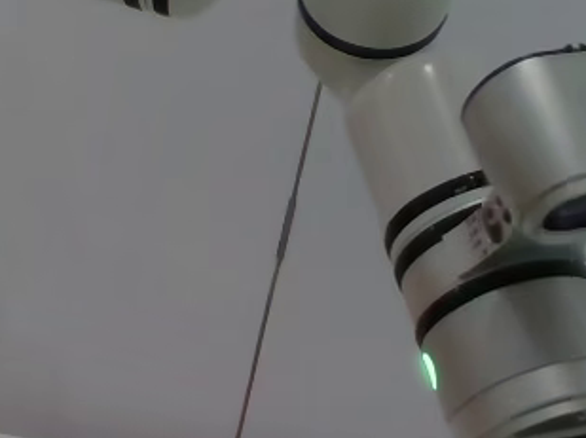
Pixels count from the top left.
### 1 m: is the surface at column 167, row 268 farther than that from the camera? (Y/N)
N

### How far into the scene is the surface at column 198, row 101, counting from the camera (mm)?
roughly 795 mm

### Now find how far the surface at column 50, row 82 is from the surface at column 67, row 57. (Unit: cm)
roughly 2.0 cm

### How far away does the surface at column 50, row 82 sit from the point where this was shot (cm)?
roughly 78.0 cm

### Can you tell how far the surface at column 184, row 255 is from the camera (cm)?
roughly 81.6 cm

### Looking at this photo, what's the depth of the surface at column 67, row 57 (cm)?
roughly 77.8 cm

